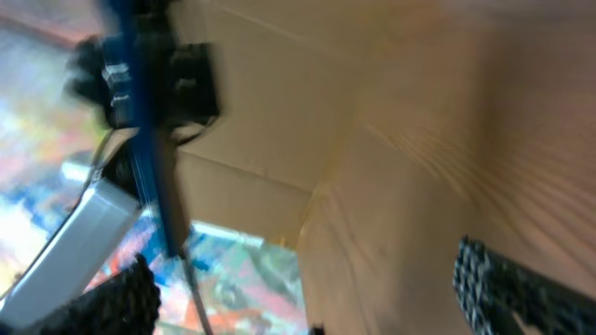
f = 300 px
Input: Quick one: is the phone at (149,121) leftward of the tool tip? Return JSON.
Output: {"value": true}
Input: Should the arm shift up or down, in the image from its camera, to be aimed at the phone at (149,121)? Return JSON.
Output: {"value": "up"}
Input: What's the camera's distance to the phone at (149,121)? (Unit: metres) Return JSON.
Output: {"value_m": 0.164}
